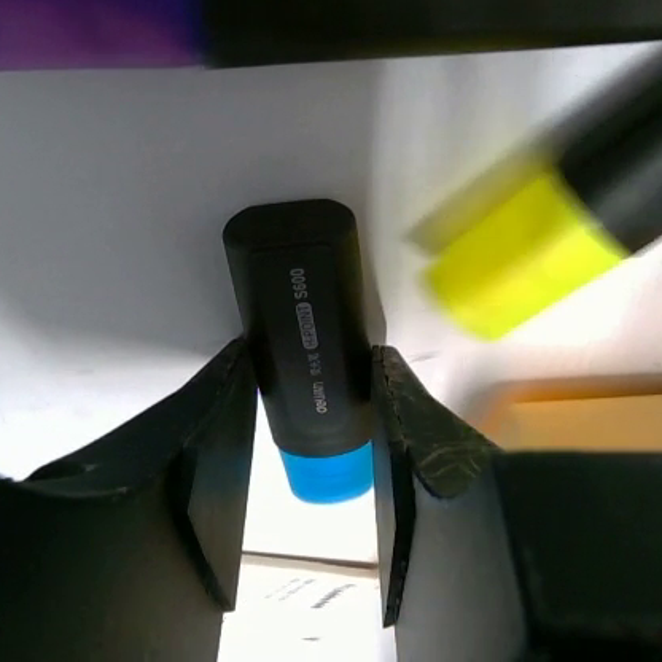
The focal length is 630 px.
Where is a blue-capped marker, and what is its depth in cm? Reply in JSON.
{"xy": [293, 252], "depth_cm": 11.1}
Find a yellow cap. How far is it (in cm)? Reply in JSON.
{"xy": [537, 247], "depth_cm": 10.8}
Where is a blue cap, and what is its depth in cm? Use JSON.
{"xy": [339, 478], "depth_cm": 15.5}
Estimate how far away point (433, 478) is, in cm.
7.3
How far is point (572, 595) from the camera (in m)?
0.04
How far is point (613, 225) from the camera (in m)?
0.10
